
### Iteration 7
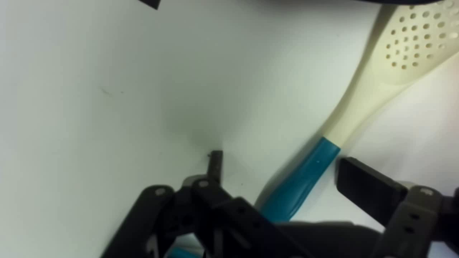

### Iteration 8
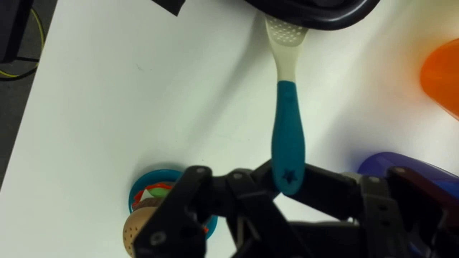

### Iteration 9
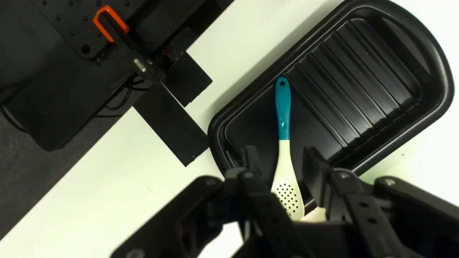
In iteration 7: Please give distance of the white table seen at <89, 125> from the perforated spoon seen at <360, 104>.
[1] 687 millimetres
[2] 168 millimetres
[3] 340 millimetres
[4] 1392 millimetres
2
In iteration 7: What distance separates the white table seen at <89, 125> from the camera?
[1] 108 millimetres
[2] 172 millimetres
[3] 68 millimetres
2
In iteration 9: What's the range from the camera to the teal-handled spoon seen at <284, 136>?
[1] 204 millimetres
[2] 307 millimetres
2
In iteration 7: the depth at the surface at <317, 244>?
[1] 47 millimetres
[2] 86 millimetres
2
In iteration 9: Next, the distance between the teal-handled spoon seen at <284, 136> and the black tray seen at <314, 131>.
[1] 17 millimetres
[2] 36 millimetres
2
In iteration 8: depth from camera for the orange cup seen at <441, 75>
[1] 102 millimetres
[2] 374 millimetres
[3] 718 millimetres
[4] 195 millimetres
4
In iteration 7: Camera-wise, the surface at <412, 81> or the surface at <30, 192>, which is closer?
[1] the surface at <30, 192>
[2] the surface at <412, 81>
2
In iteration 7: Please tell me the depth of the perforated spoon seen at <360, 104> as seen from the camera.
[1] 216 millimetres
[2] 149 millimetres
2
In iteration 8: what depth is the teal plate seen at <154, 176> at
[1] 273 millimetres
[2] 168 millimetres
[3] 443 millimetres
1
